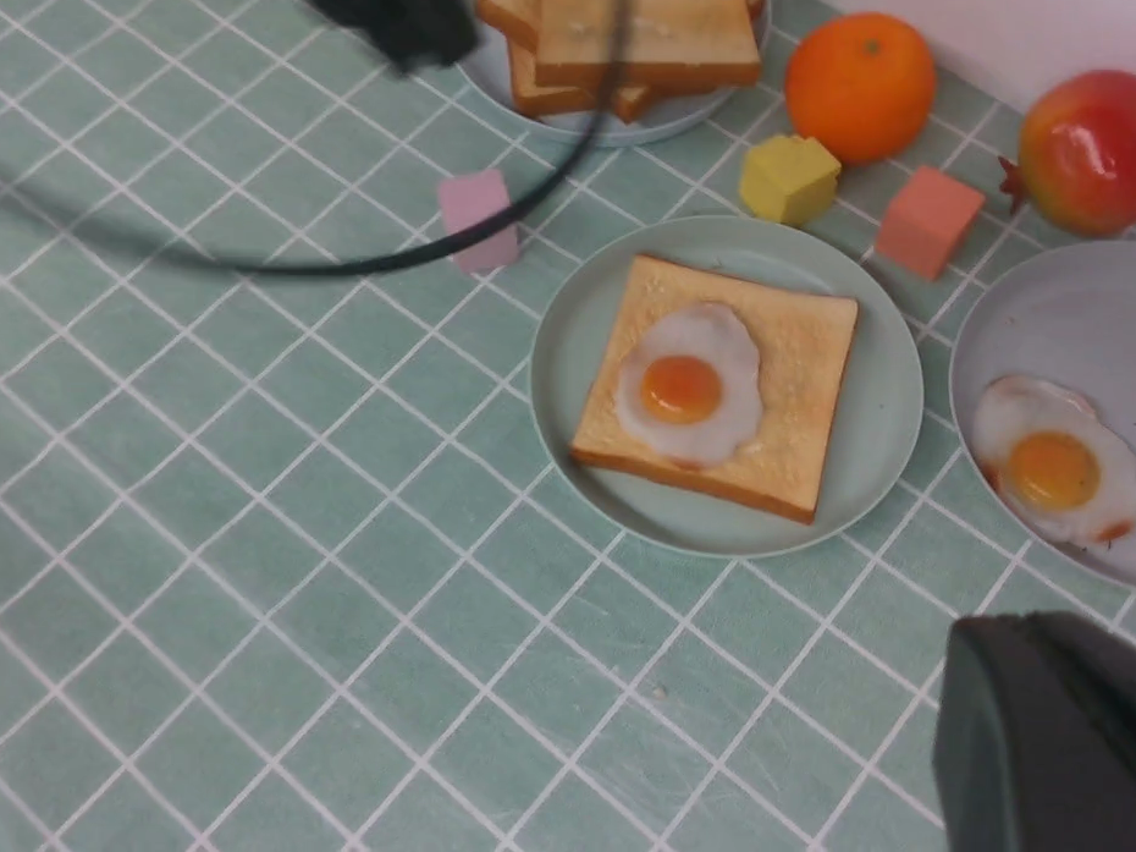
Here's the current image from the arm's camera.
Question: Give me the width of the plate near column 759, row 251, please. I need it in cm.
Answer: Maybe 18.8 cm.

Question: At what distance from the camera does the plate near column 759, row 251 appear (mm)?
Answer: The depth is 576 mm.

